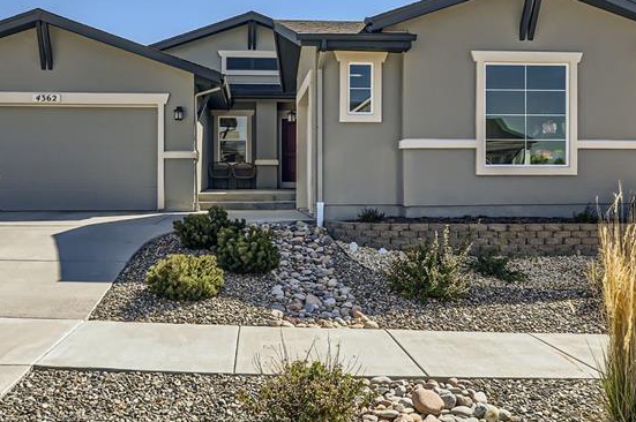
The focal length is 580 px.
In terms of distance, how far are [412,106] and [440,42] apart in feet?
3.92

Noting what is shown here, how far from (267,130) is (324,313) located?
11.7 metres

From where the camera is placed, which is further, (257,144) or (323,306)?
(257,144)

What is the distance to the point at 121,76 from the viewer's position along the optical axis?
12.0 meters

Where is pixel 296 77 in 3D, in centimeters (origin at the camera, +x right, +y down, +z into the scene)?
(-58, -342, 1456)

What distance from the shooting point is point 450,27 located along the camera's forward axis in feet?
32.1

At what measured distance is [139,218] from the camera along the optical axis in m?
10.9

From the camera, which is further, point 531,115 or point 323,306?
point 531,115

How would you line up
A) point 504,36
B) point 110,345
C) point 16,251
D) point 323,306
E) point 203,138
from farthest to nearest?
point 203,138
point 504,36
point 16,251
point 323,306
point 110,345

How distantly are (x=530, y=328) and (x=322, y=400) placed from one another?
12.4 feet

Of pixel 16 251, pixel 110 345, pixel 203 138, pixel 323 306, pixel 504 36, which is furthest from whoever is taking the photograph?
pixel 203 138

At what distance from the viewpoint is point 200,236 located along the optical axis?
8.09 meters

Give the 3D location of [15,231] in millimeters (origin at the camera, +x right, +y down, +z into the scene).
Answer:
(-5057, 322, 9467)

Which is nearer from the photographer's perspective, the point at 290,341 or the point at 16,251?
the point at 290,341

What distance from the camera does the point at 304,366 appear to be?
3811 millimetres

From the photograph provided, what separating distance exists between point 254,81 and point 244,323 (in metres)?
13.8

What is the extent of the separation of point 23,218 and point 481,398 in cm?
961

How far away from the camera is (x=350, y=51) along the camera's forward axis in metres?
9.50

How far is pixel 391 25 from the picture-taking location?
9.54 m

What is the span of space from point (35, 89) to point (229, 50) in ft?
26.6

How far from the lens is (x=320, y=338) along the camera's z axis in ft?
18.9

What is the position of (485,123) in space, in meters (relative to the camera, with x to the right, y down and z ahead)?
(2.86, -1.52, 10.04)

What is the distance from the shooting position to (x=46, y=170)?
39.6 feet
